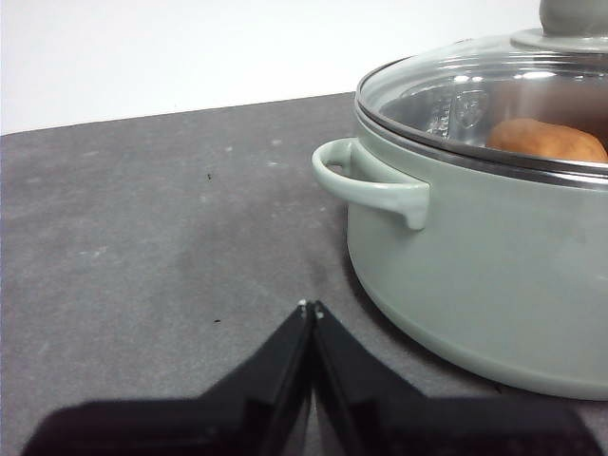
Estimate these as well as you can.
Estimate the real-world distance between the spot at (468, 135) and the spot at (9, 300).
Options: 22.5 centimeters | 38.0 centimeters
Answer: 38.0 centimeters
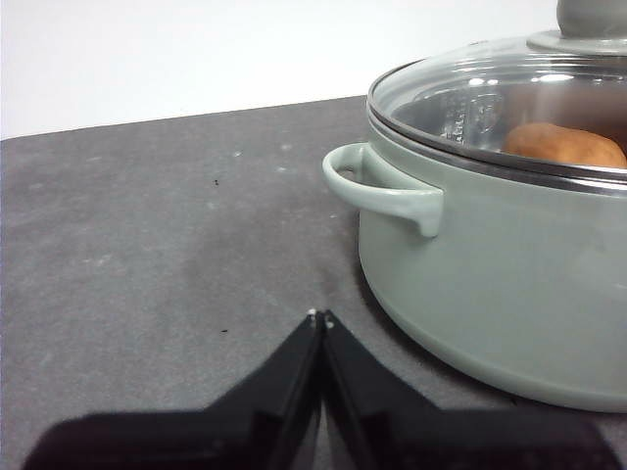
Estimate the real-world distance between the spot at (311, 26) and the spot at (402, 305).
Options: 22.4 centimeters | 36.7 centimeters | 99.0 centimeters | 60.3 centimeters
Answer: 60.3 centimeters
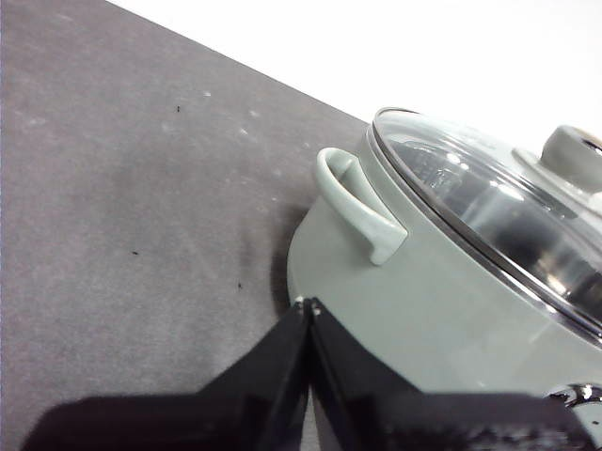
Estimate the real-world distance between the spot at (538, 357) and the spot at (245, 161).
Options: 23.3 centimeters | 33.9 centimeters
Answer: 33.9 centimeters
